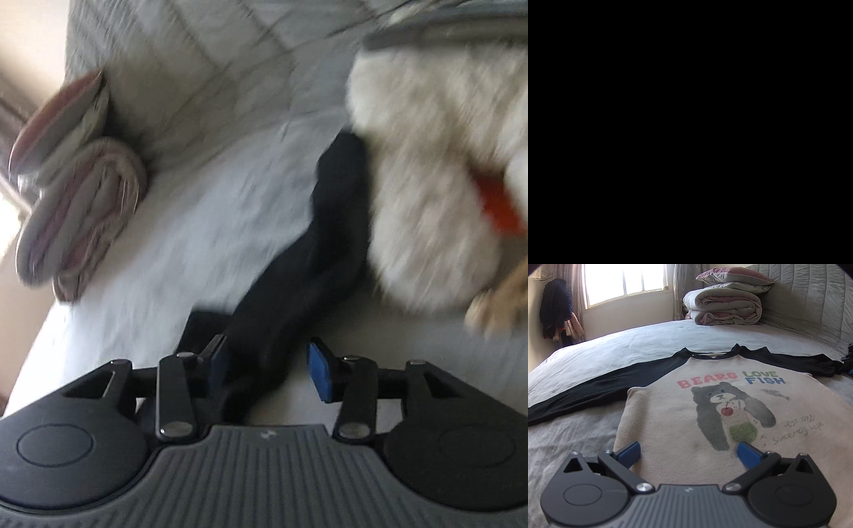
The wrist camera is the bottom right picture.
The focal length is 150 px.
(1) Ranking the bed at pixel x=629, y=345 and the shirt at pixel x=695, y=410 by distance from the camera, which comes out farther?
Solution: The bed.
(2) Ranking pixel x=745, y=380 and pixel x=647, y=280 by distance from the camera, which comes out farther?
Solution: Pixel x=647, y=280.
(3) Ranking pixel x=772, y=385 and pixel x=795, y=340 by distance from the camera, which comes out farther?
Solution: Pixel x=795, y=340.
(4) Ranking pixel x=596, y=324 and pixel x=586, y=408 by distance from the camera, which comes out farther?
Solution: Pixel x=596, y=324.
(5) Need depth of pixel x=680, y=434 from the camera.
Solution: 165 millimetres.
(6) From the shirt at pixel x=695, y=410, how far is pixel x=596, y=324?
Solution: 2527 millimetres.
